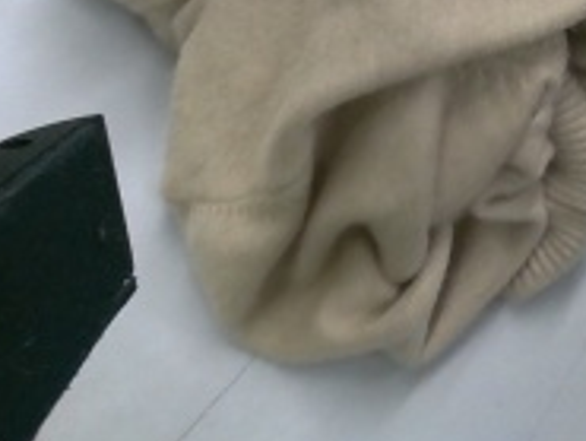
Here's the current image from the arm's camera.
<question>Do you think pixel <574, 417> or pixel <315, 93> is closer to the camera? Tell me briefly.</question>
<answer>pixel <315, 93></answer>
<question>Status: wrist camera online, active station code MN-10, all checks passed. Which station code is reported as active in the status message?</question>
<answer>The active station code is MN-10.</answer>
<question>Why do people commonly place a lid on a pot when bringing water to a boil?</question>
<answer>A lid traps heat, so the water boils more quickly.</answer>
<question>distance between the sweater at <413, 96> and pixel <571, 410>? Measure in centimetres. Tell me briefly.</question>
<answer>Around 13.1 centimetres, point to point.</answer>
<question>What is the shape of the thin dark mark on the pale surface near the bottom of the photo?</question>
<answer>A thin line.</answer>
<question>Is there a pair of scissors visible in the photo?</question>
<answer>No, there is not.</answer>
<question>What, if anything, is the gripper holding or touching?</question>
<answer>Nothing that can be seen.</answer>
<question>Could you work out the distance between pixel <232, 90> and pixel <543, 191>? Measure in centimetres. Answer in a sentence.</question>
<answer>I get 10.8 centimetres.</answer>
